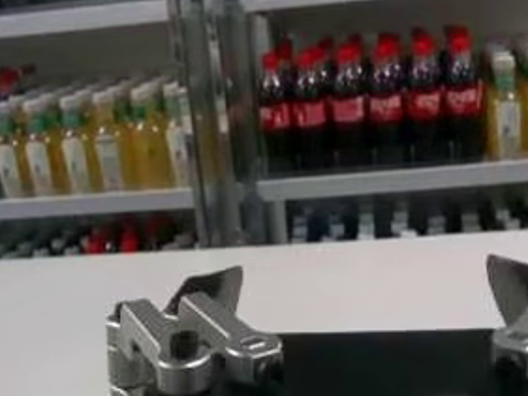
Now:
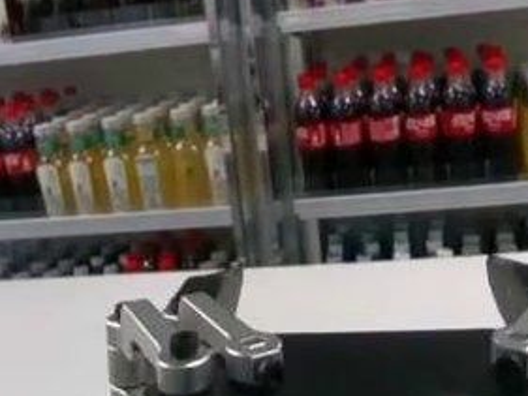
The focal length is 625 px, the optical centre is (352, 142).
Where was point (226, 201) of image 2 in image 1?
[188, 183]
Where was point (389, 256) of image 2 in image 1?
[353, 236]
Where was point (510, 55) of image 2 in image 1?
[475, 36]
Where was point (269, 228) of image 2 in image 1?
[232, 209]
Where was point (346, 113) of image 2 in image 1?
[310, 94]
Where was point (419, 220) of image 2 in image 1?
[384, 202]
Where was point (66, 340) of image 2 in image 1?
[10, 326]
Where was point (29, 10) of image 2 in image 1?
out of view
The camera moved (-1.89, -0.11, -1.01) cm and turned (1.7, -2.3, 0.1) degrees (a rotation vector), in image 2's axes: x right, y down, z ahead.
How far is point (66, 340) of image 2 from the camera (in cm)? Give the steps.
In image 1: (10, 326)
Lens distortion: small
With the camera's turn undone = (10, 326) rotated by (-1.7, 2.3, -0.1) degrees = (39, 343)
Shift in x = 39 − 66 = -27 px
Pixels from centre = 39 − 352 = -313 px
Depth = (focal length × move right − pixels from centre × move ahead) ÷ shift = (625 × (-1.89) − (-313) × (-1.01)) ÷ (-27) = (-1181.25 − 316.13) ÷ (-27) = -1497.38 ÷ (-27) = 55.5 cm
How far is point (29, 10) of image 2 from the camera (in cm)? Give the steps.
In image 1: out of view, so can't triangulate
Estimated depth ≈ 125.6 cm
